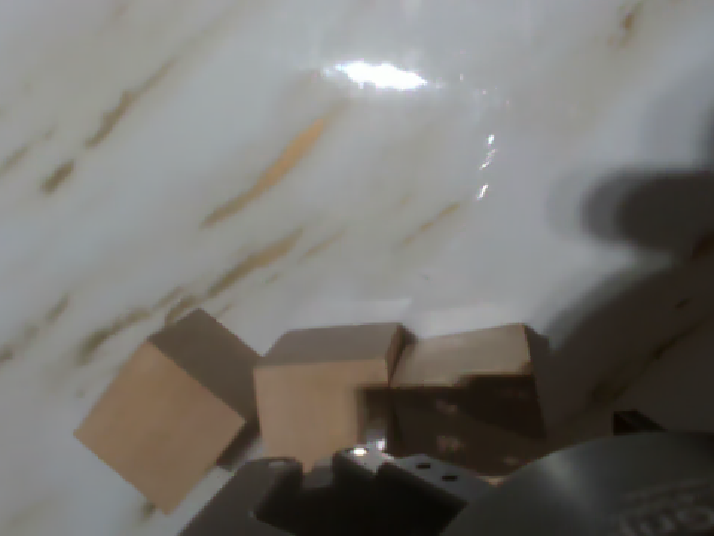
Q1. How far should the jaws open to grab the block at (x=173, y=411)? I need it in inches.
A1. 2 in, roughly.

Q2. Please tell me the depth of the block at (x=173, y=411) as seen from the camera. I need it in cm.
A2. 24 cm from the camera.

